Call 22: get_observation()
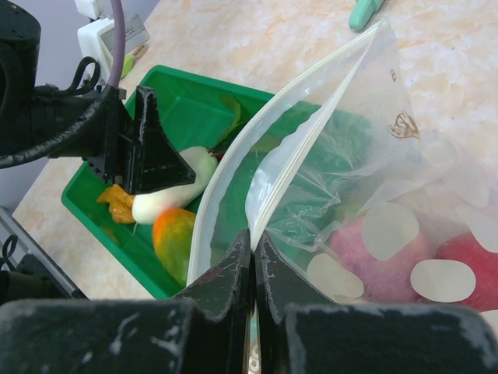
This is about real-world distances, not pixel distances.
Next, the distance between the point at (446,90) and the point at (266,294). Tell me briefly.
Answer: 0.350 m or so.
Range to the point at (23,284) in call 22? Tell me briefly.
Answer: 0.468 m from the camera.
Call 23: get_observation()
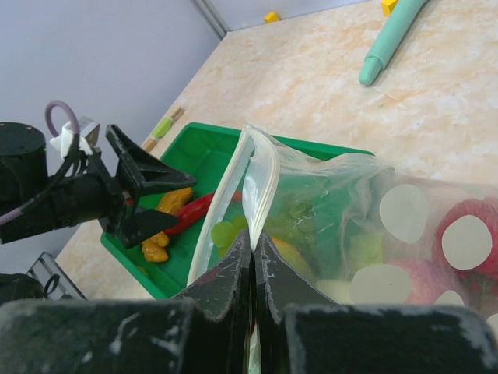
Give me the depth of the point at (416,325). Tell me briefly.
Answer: Estimated at 0.031 m.
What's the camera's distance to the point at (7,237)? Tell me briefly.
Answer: I'd estimate 0.340 m.
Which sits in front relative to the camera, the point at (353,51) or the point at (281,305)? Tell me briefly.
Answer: It looks like the point at (281,305) is nearer.
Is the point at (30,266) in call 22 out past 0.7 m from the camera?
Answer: no
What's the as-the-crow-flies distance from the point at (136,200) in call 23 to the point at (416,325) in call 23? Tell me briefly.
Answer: Around 0.381 m, point to point.
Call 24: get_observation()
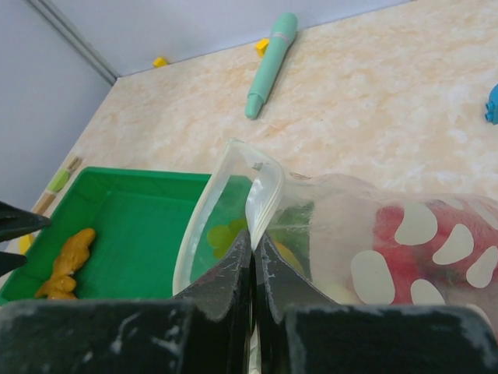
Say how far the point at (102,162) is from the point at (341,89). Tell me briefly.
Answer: ~0.501 m
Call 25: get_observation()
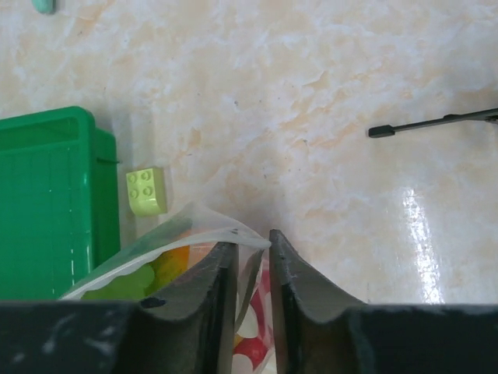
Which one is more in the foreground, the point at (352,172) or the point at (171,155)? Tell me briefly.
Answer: The point at (352,172) is closer to the camera.
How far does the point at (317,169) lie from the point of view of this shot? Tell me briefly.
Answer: About 0.327 m.
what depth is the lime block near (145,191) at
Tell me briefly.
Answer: It's roughly 0.350 m from the lens.
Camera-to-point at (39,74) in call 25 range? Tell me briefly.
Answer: That's 0.425 m.
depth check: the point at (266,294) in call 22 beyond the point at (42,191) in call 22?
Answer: no
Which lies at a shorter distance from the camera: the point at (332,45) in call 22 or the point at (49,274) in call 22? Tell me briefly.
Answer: The point at (332,45) in call 22 sits closer.
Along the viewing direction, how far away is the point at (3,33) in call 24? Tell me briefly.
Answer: Roughly 0.759 m.
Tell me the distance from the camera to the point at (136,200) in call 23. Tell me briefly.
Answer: The point at (136,200) in call 23 sits about 0.384 m away.
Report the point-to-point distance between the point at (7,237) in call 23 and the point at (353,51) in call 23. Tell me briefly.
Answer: Close to 0.542 m.
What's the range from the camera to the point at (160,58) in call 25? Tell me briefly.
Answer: The depth is 0.381 m.
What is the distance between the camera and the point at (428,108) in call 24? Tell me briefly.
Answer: Somewhere near 0.409 m.
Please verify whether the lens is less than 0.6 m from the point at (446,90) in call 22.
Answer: yes
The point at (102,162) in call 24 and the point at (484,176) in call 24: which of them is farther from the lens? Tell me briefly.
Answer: Probably the point at (102,162) in call 24.
